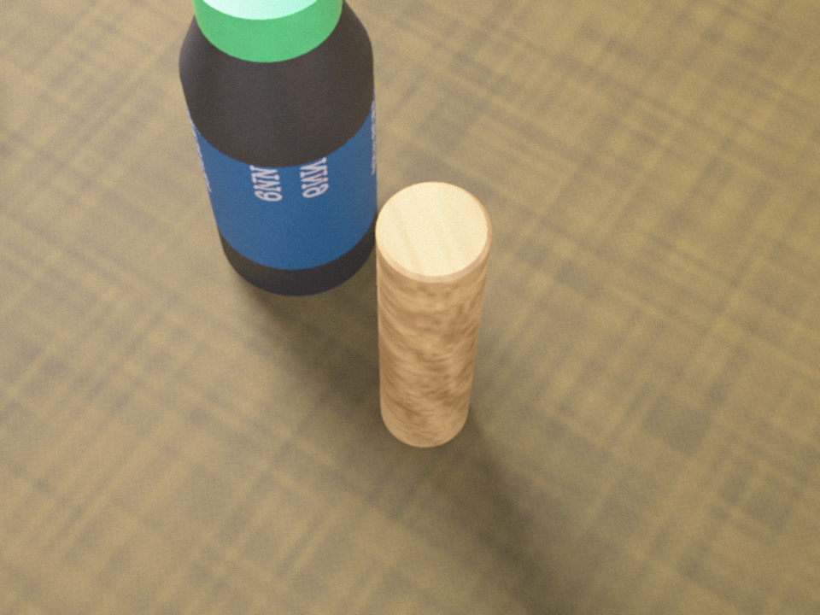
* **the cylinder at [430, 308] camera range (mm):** 242
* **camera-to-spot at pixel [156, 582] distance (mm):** 295
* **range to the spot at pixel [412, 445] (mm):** 311
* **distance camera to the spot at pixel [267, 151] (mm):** 269
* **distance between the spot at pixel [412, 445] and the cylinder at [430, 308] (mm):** 77
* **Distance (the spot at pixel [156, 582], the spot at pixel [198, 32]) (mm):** 127
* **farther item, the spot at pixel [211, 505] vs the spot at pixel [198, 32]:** spot at pixel [211, 505]
